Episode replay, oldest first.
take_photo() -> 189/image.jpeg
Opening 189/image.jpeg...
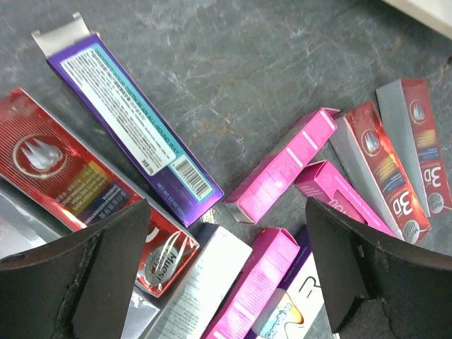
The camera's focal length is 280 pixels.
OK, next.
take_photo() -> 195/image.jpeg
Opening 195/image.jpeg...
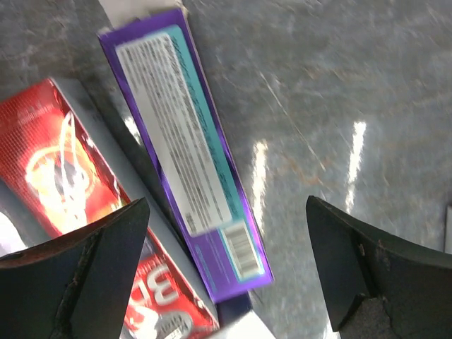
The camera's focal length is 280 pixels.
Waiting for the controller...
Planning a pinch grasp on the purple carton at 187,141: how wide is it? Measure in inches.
1.8in

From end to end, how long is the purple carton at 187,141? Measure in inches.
7.3in

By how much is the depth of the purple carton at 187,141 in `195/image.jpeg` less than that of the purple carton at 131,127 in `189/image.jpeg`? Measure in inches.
3.0in

